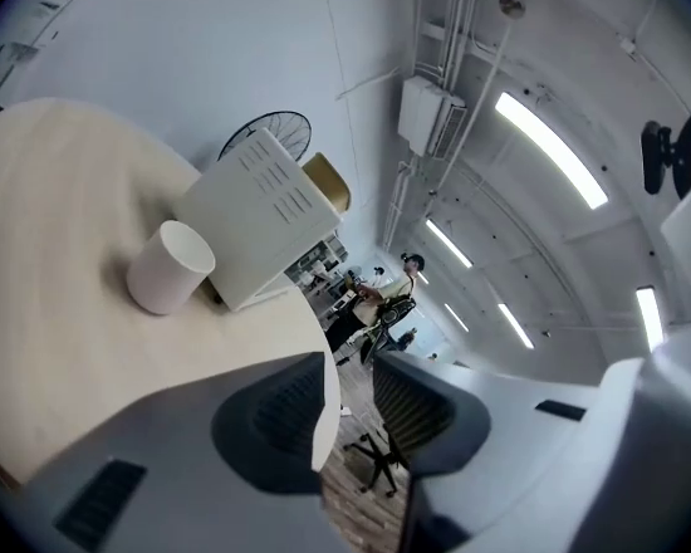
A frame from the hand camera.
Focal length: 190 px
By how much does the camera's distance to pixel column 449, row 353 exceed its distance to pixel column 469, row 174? 8.8ft.
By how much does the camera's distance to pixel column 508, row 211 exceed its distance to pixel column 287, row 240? 6.0ft.
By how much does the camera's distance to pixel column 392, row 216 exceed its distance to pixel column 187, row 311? 14.2ft.
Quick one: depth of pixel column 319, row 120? 5.3ft.
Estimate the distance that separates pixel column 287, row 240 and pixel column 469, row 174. 10.6ft.
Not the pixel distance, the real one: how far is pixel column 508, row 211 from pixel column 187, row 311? 11.0ft.
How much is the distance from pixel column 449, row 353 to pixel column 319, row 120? 20.4ft.
